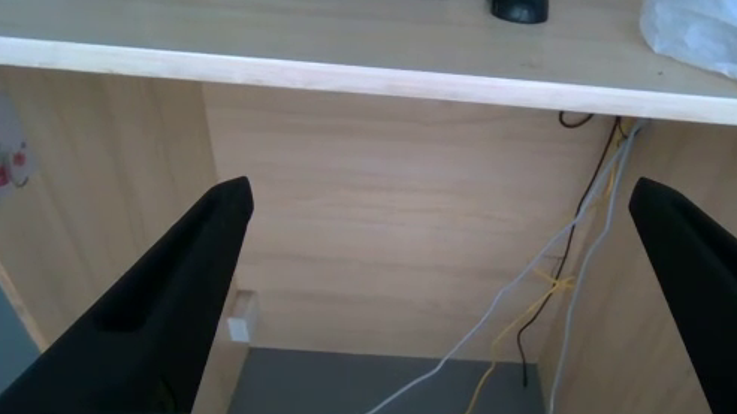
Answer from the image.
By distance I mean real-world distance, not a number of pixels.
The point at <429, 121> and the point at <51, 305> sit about 57 centimetres from each other.
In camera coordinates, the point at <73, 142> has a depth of 52 centimetres.
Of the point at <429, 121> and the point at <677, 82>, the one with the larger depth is the point at <429, 121>.
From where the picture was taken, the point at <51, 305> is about 51 centimetres away.
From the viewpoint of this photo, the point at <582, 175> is 86 centimetres away.
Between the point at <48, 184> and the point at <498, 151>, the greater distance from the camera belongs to the point at <498, 151>.
